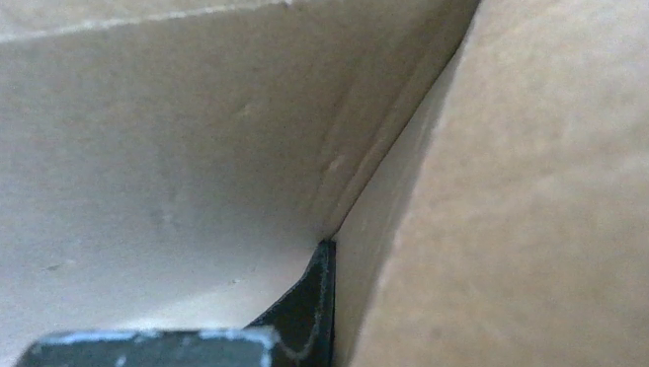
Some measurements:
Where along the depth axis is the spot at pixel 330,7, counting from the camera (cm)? 7.0 cm or so.
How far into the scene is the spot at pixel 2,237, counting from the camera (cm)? About 8.4 cm from the camera.
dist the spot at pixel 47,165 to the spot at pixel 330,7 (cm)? About 5.5 cm, straight-line.
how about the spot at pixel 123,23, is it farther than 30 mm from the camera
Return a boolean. True
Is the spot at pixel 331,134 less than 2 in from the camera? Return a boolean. False
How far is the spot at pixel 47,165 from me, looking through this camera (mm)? It's roughly 75 mm from the lens.
